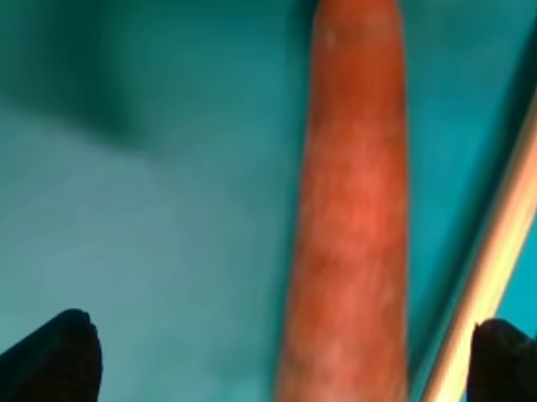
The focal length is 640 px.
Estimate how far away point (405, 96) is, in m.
0.111
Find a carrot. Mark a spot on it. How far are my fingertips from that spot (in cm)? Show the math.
Where the fingertips would meet: at (281, 345), depth ≈ 9.5 cm
Carrot: at (338, 401), depth ≈ 12.1 cm
Forward = object depth − fingertip depth = 12.1 − 9.5 = 2.6 cm
Right of the fingertips ≈ 1.1 cm
Down from the fingertips ≈ 2.0 cm
Distance = √(forward² + right² + down²) = √(2.6² + 1.1² + 2.0²) = 3.5 cm
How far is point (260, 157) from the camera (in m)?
0.124
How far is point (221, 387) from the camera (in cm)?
14.7
